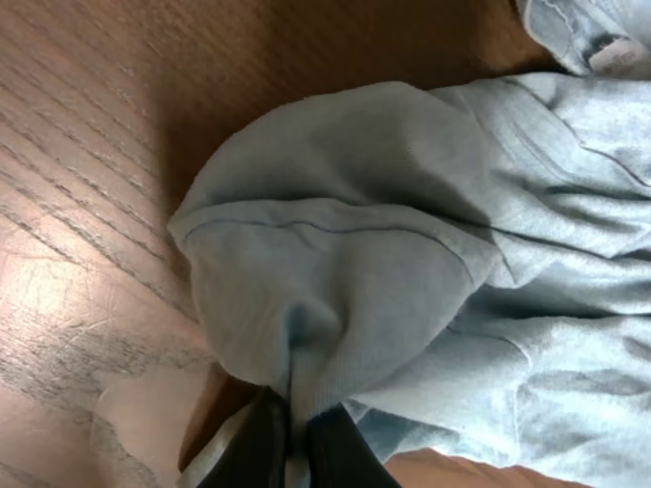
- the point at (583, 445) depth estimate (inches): 8.5
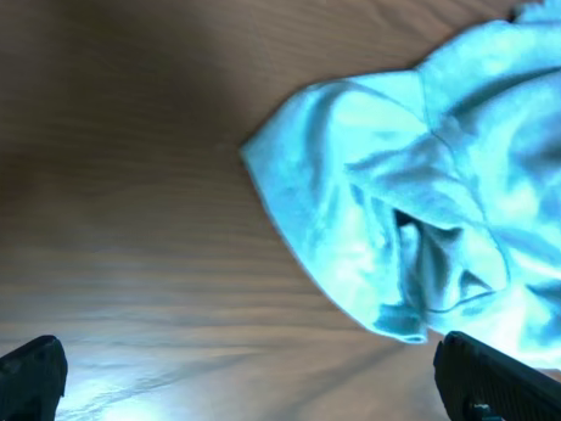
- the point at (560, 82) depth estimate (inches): 11.3
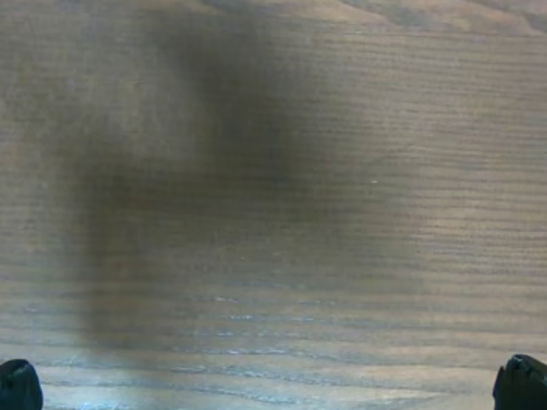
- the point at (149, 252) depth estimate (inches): 8.3
